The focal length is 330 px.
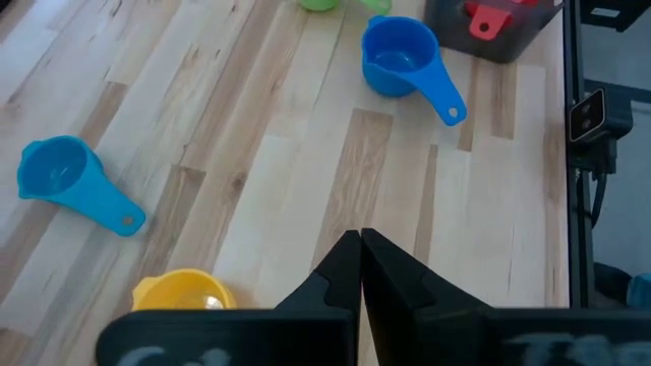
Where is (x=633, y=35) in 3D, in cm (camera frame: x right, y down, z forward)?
(137.6, -68.7, 147.8)

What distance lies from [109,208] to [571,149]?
1.523 feet

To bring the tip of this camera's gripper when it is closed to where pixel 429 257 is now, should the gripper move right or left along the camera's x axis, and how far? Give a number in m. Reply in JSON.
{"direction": "right", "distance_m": 0.084}

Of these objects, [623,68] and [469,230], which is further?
[623,68]

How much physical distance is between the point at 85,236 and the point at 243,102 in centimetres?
21.1

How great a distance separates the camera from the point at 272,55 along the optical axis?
1.327ft

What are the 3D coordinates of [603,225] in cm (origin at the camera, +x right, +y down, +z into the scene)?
(96.0, 13.4, 113.8)

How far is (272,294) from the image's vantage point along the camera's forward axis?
0.298 meters

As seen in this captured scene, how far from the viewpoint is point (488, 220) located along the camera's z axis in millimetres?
320

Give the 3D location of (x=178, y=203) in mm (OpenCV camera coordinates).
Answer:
(-152, 17, 333)

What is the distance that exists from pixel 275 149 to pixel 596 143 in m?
0.320

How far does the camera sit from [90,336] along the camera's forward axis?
0.287 meters

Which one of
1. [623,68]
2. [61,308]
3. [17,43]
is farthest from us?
[623,68]

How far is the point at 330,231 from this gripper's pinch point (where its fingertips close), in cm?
21.2

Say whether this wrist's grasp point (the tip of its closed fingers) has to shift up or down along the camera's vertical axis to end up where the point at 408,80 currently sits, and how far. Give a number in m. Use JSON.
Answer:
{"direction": "up", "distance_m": 0.125}

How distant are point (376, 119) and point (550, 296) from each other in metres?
0.238

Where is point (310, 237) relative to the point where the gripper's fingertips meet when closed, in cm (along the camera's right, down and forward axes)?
(-2.7, 3.0, 20.8)

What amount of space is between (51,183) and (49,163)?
0.82 inches

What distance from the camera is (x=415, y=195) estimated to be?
0.332 metres

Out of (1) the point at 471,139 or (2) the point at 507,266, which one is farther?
(1) the point at 471,139

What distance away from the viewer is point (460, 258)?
1.006 feet

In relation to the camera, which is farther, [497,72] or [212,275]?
[497,72]

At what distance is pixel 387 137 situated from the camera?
14.09 inches

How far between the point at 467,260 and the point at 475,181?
0.083m

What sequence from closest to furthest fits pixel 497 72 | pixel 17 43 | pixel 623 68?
pixel 497 72 → pixel 17 43 → pixel 623 68

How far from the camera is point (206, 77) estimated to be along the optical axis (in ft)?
1.289

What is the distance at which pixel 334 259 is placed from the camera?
0.080m
